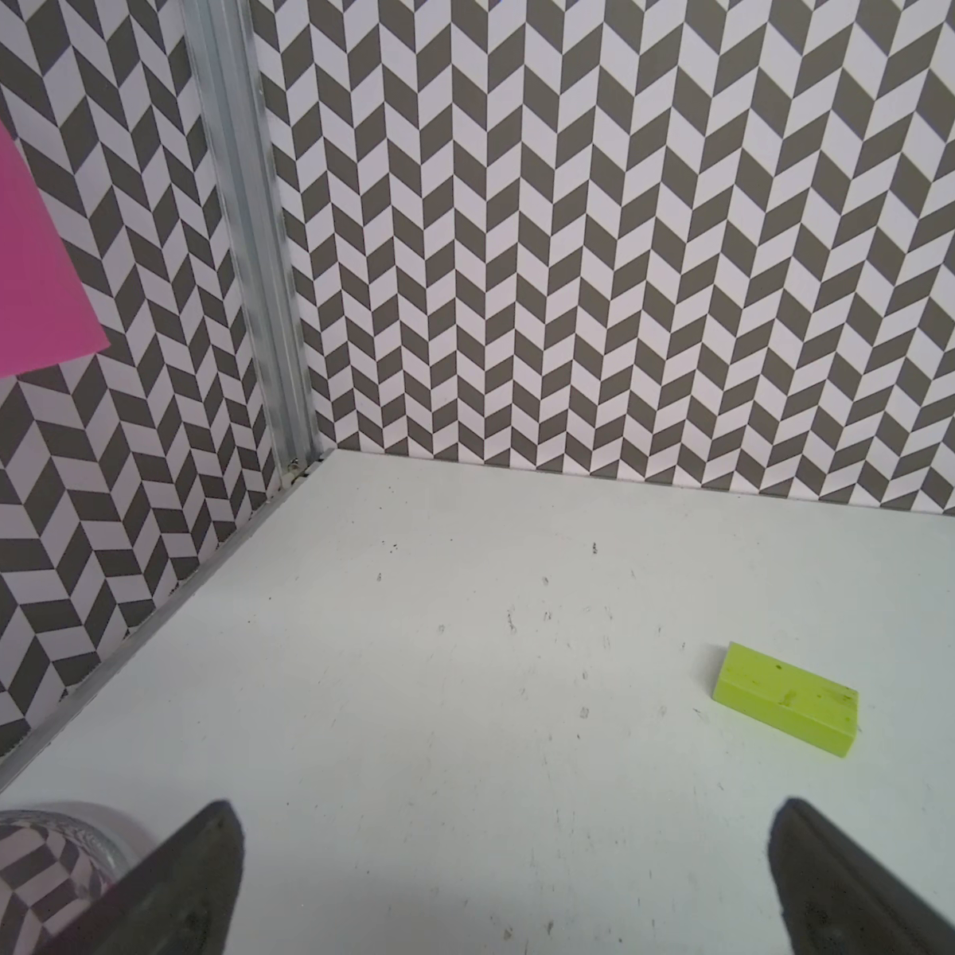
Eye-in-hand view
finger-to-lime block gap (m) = 0.221
